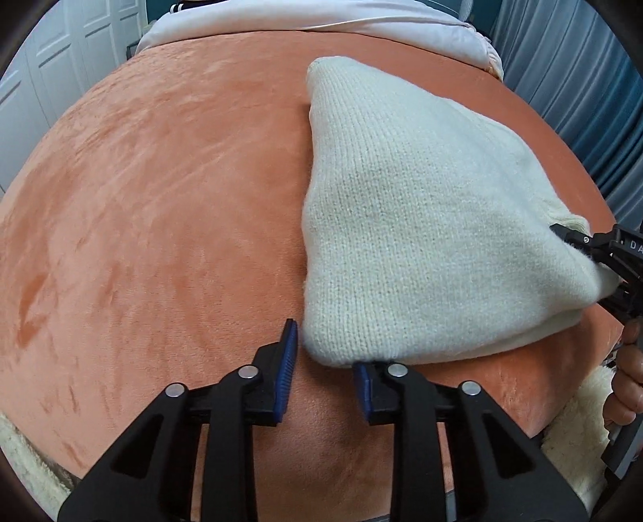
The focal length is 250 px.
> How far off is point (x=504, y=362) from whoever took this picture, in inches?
The camera is 5.3 inches from point (x=504, y=362).
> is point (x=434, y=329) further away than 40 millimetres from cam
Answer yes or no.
Yes.
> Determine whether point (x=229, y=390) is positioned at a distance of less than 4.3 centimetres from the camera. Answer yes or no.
No.
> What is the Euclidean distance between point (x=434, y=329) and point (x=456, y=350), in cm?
Approximately 2.2 centimetres.
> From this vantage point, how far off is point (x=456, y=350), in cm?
The depth is 9.8 centimetres.
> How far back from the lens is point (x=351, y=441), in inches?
Close to 4.2 inches.
